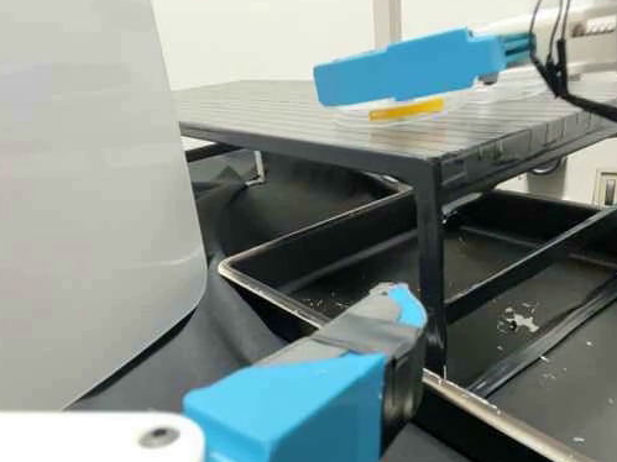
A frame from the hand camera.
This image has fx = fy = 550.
Point (578,276) lies at roughly 43 cm from the camera.
Point (162,398) lies at roughly 34 cm from the camera.
Point (334,150) lies at roughly 31 cm from the camera.
Point (411,167) lies at roughly 26 cm from the camera.
Point (67,368) lies at roughly 34 cm from the camera.
